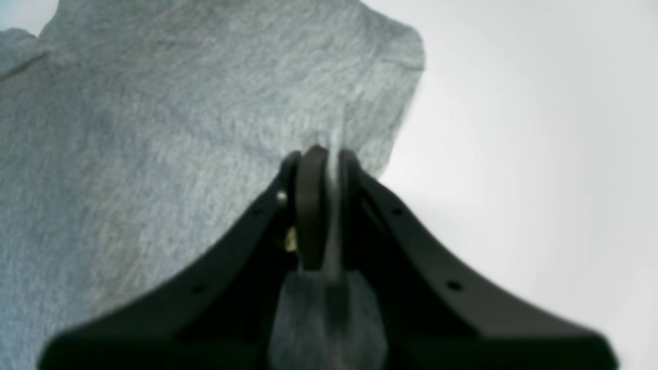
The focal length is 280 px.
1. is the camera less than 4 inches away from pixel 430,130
no
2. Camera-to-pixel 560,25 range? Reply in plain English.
The camera is 5.7 inches from pixel 560,25.
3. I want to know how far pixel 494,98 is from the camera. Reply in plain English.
Looks like 5.7 inches.
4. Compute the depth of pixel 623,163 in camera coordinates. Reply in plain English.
Its depth is about 4.9 inches.
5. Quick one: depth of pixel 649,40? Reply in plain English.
It's roughly 5.2 inches from the lens.
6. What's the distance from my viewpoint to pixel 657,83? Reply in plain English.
Its depth is about 5.0 inches.
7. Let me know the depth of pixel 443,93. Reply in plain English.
It's roughly 5.9 inches from the lens.
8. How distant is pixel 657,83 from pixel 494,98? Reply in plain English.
Roughly 2.8 inches in a straight line.
